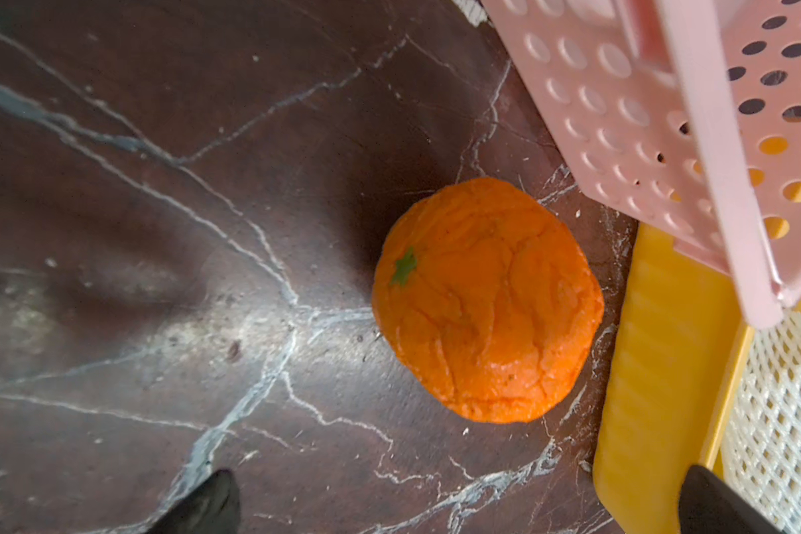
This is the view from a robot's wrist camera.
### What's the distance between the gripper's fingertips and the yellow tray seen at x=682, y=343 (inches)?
5.4

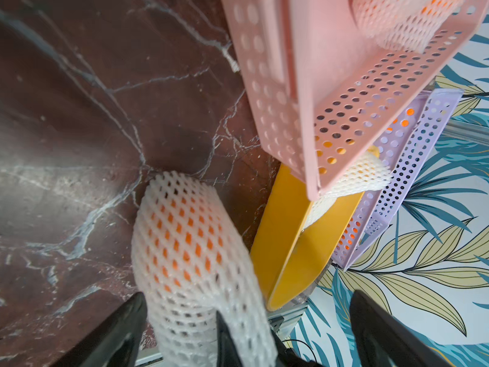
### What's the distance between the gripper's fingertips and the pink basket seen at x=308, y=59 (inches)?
4.3

